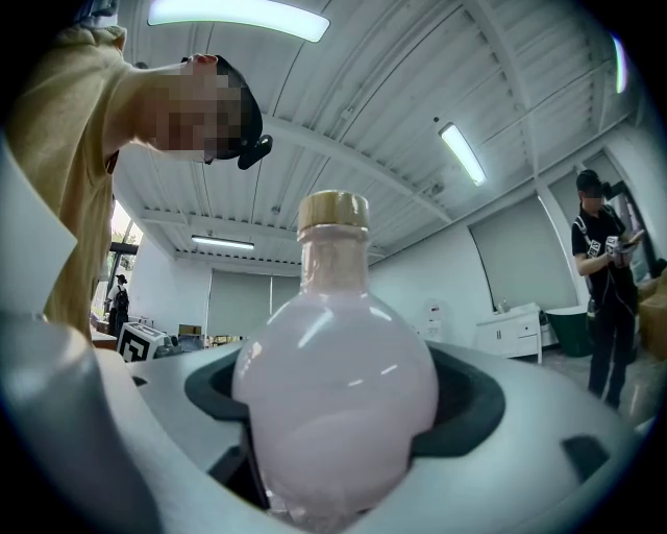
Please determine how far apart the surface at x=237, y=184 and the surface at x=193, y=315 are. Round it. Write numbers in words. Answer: three hundred fifty-one centimetres
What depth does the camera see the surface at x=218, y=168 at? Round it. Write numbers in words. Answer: one hundred thirty-nine centimetres
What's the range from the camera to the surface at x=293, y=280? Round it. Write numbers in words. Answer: four hundred seventy-one centimetres
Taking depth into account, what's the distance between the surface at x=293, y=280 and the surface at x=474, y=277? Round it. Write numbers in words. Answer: four hundred fifty-three centimetres
